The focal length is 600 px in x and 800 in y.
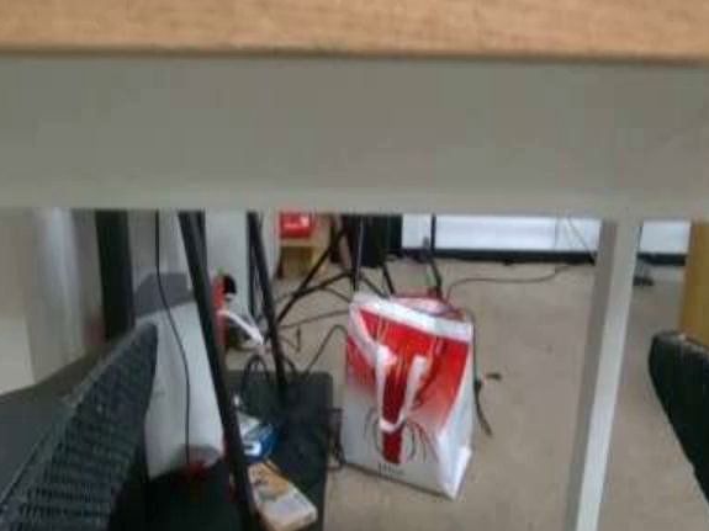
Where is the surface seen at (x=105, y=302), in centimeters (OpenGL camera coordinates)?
(-41.7, -4.8, -100.4)

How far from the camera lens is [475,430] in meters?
1.610

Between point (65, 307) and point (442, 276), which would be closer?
point (65, 307)

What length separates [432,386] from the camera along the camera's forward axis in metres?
1.298

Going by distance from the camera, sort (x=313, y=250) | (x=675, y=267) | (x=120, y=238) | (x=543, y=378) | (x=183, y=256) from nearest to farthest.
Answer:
1. (x=120, y=238)
2. (x=183, y=256)
3. (x=543, y=378)
4. (x=313, y=250)
5. (x=675, y=267)

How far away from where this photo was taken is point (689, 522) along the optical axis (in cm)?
129.2

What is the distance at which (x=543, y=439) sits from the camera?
158.9cm

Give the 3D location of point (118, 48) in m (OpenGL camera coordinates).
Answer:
(-0.054, 0.037, -0.140)

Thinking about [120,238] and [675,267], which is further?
[675,267]

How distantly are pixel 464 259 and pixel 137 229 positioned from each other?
2085mm

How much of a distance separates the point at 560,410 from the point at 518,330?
541 mm

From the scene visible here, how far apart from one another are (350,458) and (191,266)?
61.3 cm

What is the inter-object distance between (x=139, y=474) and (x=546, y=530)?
0.839 meters

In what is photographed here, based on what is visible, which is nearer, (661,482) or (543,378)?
(661,482)

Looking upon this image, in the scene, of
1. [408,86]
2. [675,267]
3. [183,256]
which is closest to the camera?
[408,86]

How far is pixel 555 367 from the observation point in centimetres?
197.4

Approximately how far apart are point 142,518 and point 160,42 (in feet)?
3.549

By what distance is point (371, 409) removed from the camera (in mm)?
1366

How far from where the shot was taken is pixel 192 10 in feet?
0.453

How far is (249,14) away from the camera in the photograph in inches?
5.43

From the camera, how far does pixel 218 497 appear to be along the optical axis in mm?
1181

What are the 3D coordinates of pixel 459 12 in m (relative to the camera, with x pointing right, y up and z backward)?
(0.023, 0.042, -0.137)

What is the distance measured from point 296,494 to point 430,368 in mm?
354
